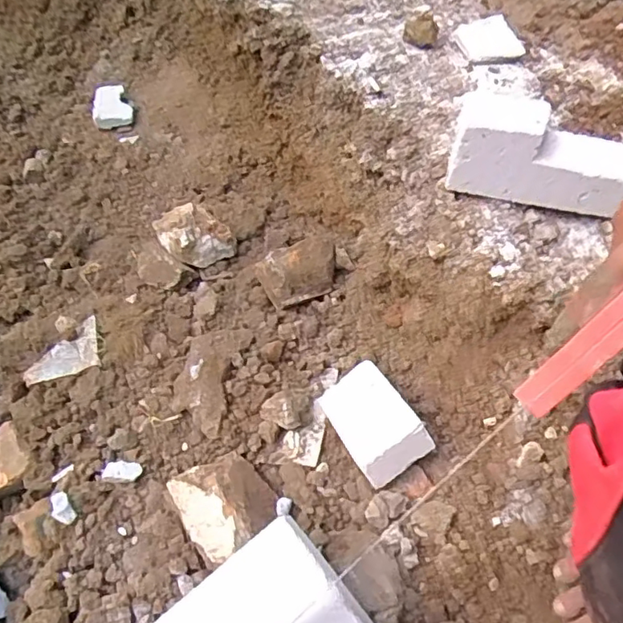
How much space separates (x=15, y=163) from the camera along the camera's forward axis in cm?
101.1

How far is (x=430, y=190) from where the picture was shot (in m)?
0.648

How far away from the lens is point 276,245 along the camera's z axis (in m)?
0.772

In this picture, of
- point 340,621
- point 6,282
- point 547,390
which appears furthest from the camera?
point 6,282

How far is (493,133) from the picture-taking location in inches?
22.62

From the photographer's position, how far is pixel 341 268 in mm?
726

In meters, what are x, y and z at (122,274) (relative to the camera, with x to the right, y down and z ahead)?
(-0.253, -0.049, 0.754)

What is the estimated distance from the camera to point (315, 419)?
0.607 meters

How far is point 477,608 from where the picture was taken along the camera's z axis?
483mm

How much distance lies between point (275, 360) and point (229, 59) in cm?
63.4

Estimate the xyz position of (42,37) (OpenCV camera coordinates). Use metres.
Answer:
(-0.566, -0.576, 1.188)

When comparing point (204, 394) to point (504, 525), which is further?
point (204, 394)

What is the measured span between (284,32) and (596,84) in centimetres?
44.0

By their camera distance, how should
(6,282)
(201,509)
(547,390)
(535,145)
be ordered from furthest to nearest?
(6,282) → (535,145) → (201,509) → (547,390)

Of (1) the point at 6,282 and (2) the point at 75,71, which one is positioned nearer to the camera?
(1) the point at 6,282

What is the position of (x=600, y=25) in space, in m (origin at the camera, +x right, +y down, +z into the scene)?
(0.443, -0.439, 0.871)

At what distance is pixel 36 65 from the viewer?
46.46 inches

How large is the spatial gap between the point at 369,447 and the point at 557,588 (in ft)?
0.651

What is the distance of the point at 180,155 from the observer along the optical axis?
1.005m

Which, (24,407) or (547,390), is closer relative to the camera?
(547,390)

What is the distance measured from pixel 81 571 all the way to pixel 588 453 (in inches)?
20.02

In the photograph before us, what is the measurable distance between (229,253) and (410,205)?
0.246m

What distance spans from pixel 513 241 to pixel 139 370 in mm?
436
